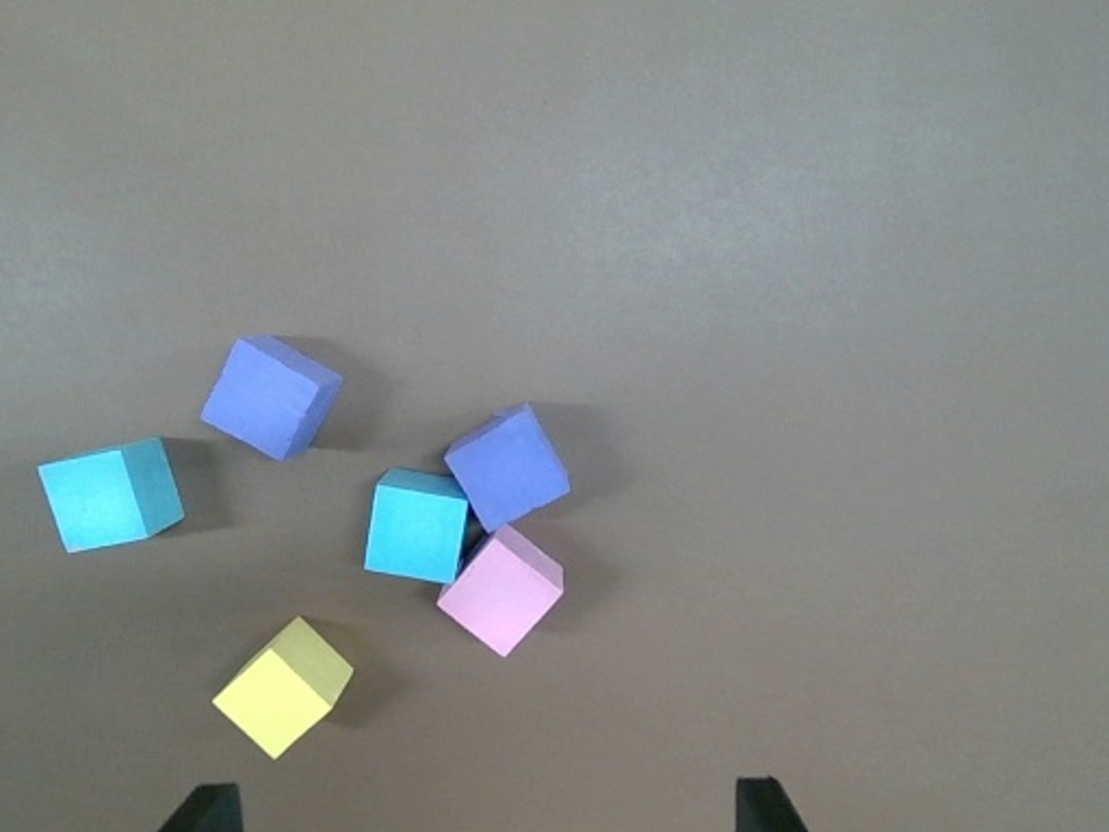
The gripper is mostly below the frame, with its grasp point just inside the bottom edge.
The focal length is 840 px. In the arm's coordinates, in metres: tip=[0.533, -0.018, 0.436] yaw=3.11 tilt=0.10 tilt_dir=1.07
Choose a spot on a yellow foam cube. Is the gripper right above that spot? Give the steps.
Yellow foam cube: pixel (284, 692)
Where the gripper would land: (550, 460)
Offset right in the image ~ -0.182 m
Offset up in the image ~ -0.158 m
Image right, in the arm's axes = (cos(yaw), sin(yaw)) = (cos(3.11), sin(3.11)) = (-1.000, 0.032)
Image up, in the arm's axes = (-sin(yaw), cos(yaw)) = (-0.032, -1.000)
Move = offset right * image right + offset up * image up = -0.182 * (-1.000, 0.032) + (-0.158) * (-0.032, -1.000) = (0.187, 0.152) m
Goal = tip + move = (0.533, -0.018) + (0.187, 0.152) = (0.720, 0.134) m
Length of the move = sqrt(0.187**2 + 0.152**2) = 0.241 m
Lined up (within 0.02 m)? 0.241 >= 0.02, so no
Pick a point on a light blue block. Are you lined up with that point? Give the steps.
Light blue block: pixel (419, 518)
Where the gripper would land: (550, 460)
Offset right in the image ~ -0.087 m
Offset up in the image ~ -0.039 m
Image right, in the arm's axes = (cos(yaw), sin(yaw)) = (cos(3.11), sin(3.11)) = (-1.000, 0.032)
Image up, in the arm's axes = (-sin(yaw), cos(yaw)) = (-0.032, -1.000)
Move = offset right * image right + offset up * image up = -0.087 * (-1.000, 0.032) + (-0.039) * (-0.032, -1.000) = (0.088, 0.036) m
Goal = tip + move = (0.533, -0.018) + (0.088, 0.036) = (0.621, 0.018) m
Length of the move = sqrt(0.088**2 + 0.036**2) = 0.095 m
Lined up (within 0.02 m)? 0.095 >= 0.02, so no
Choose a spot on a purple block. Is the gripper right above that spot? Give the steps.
Purple block: pixel (505, 464)
Where the gripper would land: (550, 460)
Offset right in the image ~ -0.029 m
Offset up in the image ~ -0.003 m
Image right, in the arm's axes = (cos(yaw), sin(yaw)) = (cos(3.11), sin(3.11)) = (-1.000, 0.032)
Image up, in the arm's axes = (-sin(yaw), cos(yaw)) = (-0.032, -1.000)
Move = offset right * image right + offset up * image up = -0.029 * (-1.000, 0.032) + (-0.003) * (-0.032, -1.000) = (0.029, 0.002) m
Goal = tip + move = (0.533, -0.018) + (0.029, 0.002) = (0.562, -0.016) m
Length of the move = sqrt(0.029**2 + 0.002**2) = 0.029 m
Lined up (within 0.02 m)? 0.029 >= 0.02, so no
